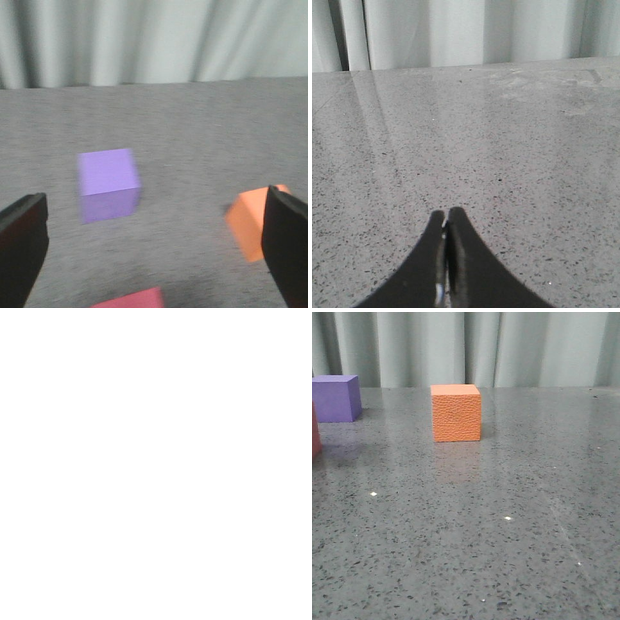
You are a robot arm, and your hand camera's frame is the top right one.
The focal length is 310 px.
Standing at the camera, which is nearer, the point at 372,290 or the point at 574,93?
the point at 372,290

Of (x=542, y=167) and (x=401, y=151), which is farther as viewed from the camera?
(x=401, y=151)

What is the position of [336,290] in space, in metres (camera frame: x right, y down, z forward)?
(-0.079, 0.083, 0.191)

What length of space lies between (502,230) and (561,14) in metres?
0.524

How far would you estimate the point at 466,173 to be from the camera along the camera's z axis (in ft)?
0.979

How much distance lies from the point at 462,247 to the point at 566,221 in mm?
170

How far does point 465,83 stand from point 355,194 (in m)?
0.340

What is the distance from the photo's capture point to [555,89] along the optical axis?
1.632 feet

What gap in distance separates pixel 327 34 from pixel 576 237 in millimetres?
614

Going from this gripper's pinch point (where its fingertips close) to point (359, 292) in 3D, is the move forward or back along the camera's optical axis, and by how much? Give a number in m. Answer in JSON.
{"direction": "forward", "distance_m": 0.071}

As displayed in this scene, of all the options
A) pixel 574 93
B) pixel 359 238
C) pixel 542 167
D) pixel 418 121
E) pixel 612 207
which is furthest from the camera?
pixel 574 93

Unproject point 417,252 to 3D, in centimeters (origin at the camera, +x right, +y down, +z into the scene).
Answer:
(-1.3, 2.6, 8.4)

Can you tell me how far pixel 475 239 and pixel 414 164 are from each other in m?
0.235

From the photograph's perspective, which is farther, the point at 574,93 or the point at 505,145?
the point at 574,93

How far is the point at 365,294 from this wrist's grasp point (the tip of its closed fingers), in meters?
0.105

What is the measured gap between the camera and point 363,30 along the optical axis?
24.52 inches

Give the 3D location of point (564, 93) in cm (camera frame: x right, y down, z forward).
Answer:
(14.8, -9.1, 48.1)

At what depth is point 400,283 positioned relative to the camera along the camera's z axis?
0.228ft

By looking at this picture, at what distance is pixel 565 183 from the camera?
0.910 feet

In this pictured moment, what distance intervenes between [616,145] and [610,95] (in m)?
0.155

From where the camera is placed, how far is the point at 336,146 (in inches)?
14.24

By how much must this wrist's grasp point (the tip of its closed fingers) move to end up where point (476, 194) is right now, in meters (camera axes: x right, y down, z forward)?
(0.013, 0.005, 0.151)

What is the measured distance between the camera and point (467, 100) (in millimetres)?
477

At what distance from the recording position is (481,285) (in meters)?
0.069

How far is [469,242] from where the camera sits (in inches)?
3.51

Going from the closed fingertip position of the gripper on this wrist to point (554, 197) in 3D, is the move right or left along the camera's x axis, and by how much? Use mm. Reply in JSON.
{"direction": "right", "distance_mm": 77}

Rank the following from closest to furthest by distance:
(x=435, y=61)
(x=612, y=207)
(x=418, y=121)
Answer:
1. (x=612, y=207)
2. (x=418, y=121)
3. (x=435, y=61)
